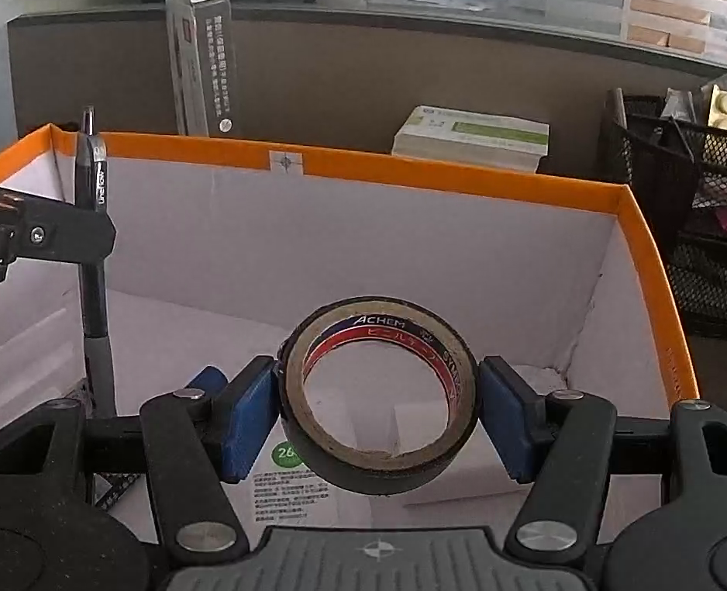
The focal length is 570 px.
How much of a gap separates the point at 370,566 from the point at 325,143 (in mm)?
390

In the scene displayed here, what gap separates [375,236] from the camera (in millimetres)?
248

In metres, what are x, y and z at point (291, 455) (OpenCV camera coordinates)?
(-0.027, 0.060, 0.210)

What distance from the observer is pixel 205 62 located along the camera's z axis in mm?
336

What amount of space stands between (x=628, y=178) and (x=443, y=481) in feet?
0.627

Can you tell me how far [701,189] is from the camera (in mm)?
255

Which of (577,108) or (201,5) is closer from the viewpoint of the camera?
(201,5)

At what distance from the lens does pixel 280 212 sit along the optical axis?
25.3 centimetres

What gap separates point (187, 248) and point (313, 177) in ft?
0.273

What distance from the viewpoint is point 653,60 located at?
0.310 m

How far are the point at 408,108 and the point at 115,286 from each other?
0.740 ft

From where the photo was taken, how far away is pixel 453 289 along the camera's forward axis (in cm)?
25.5

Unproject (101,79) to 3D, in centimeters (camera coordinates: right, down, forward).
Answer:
(-23.2, -18.4, 44.6)

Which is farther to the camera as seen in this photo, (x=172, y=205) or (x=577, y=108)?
(x=577, y=108)

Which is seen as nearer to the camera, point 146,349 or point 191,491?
point 191,491

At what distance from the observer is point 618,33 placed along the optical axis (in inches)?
12.44

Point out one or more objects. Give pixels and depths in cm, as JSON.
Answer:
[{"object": "black tape roll", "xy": [379, 396], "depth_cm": 26.2}, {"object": "open orange-rimmed white box", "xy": [443, 173], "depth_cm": 22.2}]

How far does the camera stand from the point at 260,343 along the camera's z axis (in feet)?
0.948
